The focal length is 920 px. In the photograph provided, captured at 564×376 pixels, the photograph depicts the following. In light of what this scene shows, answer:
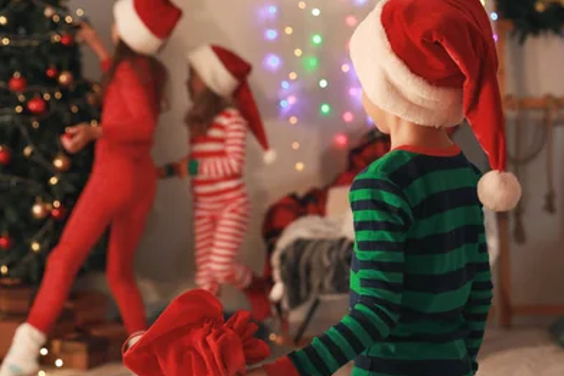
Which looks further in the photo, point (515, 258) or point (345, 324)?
point (515, 258)

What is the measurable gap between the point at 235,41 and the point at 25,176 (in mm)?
1292

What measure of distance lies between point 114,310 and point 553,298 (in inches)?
84.5

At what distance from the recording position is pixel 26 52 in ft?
11.8

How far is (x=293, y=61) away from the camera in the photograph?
4.44 metres

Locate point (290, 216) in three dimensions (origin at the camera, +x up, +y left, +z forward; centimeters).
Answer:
(-12, -4, 397)

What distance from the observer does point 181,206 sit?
4.44m

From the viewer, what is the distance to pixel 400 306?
54.1 inches

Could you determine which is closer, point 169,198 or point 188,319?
point 188,319

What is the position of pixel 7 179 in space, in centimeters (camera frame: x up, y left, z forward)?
(3, 106, 355)

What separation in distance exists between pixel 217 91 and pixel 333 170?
33.5 inches

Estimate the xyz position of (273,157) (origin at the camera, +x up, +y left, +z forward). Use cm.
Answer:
(13, 4, 403)

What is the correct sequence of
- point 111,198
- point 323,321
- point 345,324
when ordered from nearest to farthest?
point 345,324, point 111,198, point 323,321

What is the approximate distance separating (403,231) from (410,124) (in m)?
0.20

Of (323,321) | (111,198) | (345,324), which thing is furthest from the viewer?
(323,321)

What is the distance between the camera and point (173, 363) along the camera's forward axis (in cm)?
129

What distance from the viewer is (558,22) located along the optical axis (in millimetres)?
4284

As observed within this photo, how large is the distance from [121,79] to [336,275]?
1.13 metres

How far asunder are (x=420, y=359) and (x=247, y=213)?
254 cm

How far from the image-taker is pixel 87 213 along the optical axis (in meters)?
3.51

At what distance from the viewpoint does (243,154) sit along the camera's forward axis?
12.6ft

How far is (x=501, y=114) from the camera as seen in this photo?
4.45ft
